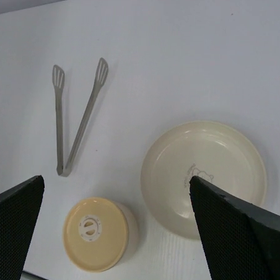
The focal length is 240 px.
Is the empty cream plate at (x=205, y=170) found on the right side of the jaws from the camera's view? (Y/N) Y
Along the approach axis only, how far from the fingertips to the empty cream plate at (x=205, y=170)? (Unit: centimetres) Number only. 15.6
